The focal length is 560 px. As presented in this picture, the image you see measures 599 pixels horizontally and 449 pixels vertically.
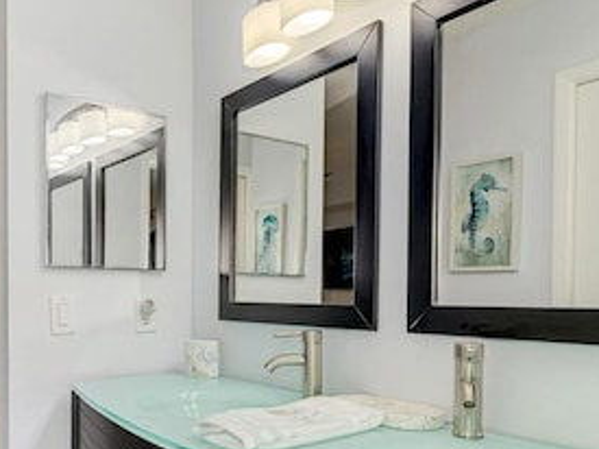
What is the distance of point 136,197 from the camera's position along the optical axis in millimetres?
1822

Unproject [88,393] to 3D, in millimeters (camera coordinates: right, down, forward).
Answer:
(-584, 465, 1424)

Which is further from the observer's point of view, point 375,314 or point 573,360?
point 375,314

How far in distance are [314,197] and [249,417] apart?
2.33ft

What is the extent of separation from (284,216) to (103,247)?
58 cm

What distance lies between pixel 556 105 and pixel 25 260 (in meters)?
1.35

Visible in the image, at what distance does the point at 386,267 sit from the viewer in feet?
4.51

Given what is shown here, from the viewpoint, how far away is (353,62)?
149cm

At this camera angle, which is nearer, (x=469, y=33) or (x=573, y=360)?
(x=573, y=360)

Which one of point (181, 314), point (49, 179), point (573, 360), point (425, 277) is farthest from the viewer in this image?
point (181, 314)

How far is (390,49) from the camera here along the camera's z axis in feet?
4.70

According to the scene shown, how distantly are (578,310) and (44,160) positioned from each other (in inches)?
54.7

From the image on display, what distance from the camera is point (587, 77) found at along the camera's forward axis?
1146 millimetres

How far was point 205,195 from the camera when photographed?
6.26ft

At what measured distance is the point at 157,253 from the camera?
1.83 m

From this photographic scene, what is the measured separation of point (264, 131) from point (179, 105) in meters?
0.41

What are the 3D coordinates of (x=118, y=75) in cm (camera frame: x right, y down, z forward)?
(-60, -48, 183)

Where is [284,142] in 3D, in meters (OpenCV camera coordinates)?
(-0.06, -0.22, 1.68)

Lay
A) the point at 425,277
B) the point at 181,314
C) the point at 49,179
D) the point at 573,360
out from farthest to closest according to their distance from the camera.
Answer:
the point at 181,314
the point at 49,179
the point at 425,277
the point at 573,360

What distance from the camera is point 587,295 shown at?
1.09 metres

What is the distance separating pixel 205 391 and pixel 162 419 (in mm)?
401

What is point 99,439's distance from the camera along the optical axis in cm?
132

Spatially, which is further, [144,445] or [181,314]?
[181,314]
